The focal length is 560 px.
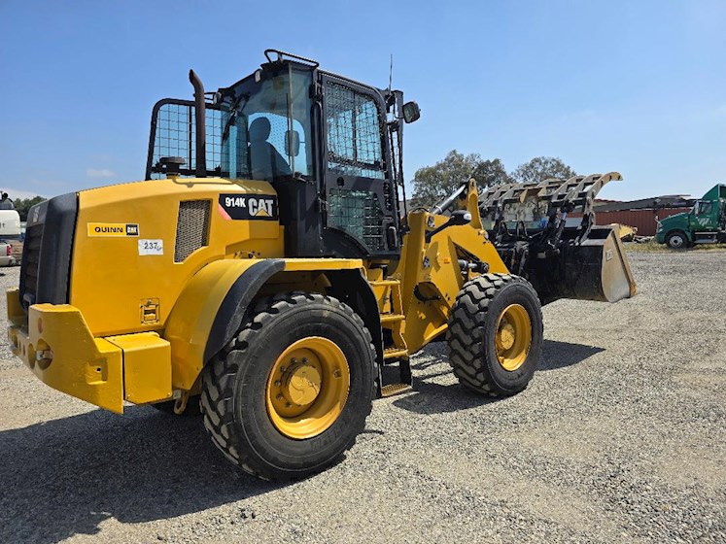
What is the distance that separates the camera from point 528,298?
5816 millimetres

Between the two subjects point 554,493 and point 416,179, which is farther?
point 416,179

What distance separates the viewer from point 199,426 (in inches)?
188

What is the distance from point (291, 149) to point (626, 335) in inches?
249

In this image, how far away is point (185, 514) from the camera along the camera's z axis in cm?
328

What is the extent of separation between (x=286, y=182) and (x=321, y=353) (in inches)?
54.0

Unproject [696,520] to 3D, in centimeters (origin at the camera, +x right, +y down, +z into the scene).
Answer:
(187, 139, 313)

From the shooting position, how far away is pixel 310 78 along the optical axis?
446cm

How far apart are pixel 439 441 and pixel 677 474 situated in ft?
5.29

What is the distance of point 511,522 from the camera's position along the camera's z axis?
3.12 meters

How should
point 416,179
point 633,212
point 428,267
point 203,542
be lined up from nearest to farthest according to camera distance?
point 203,542
point 428,267
point 633,212
point 416,179

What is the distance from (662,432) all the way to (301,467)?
2.89 metres

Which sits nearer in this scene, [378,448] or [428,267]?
[378,448]

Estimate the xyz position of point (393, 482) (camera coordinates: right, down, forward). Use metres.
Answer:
(0.20, 1.36, 3.61)

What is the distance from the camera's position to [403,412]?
16.5 feet

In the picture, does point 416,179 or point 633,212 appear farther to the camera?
point 416,179

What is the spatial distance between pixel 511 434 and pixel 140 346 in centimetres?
287

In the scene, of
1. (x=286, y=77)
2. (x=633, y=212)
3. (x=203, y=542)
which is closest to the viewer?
(x=203, y=542)

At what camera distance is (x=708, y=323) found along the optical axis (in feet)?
29.4

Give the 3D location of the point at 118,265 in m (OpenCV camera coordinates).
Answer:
(-1.54, -0.04, 3.51)

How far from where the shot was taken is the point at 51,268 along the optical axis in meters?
3.40

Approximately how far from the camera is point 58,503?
3.46 meters

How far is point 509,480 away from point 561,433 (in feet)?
3.38
